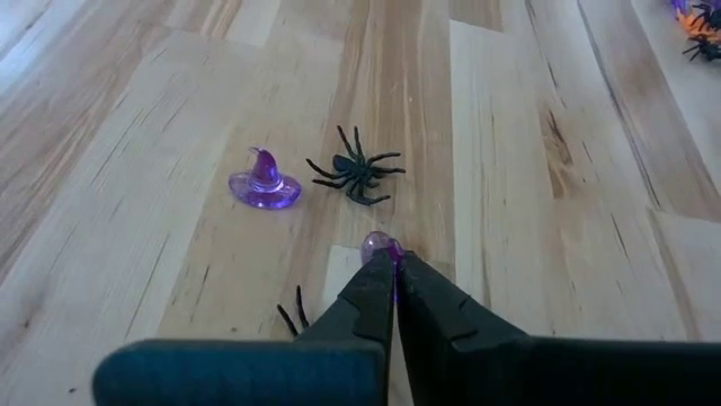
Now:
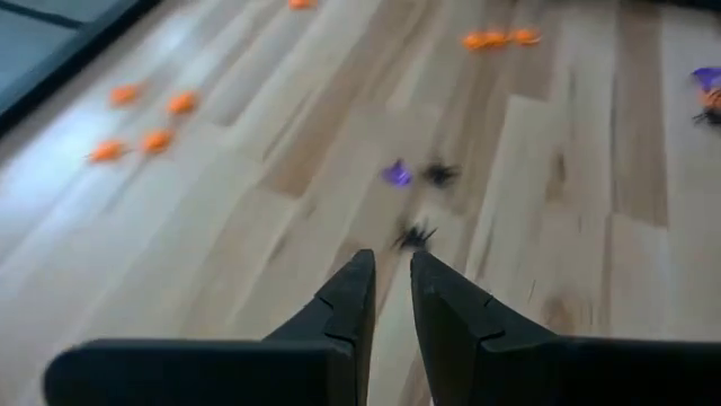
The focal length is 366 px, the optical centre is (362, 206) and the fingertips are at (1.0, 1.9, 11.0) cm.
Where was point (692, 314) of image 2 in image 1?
out of view
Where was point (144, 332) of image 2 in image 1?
out of view
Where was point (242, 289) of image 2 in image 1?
out of view
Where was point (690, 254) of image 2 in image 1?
out of view
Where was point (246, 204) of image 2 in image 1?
out of view
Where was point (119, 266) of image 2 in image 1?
out of view
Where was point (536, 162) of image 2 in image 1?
[522, 130]
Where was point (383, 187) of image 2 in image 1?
[241, 213]
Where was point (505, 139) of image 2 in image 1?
[460, 93]
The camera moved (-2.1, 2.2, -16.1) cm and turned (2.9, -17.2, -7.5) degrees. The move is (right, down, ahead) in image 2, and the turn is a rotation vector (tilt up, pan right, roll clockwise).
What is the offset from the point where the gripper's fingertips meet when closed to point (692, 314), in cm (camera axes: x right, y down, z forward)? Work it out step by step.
Same point in image 1: out of view, so can't triangulate
Depth by eye ≈ 23.5 cm
Right of the camera ≈ 21.4 cm
Down from the camera ≈ 7.0 cm
From the fingertips = (right, down, depth) - fingertips = (21.4, 7.0, 23.5) - (1.0, 1.9, 11.0) = (20.4, 5.1, 12.5) cm
Between the fingers? no
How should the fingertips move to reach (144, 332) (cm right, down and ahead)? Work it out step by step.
Same point in image 1: out of view, so can't triangulate
Depth by eye ≈ 23.3 cm
Right of the camera ≈ -14.1 cm
Down from the camera ≈ 8.1 cm
From the fingertips = (right, down, depth) - fingertips = (-14.1, 8.1, 23.3) - (1.0, 1.9, 11.0) = (-15.1, 6.2, 12.3) cm
Between the fingers? no
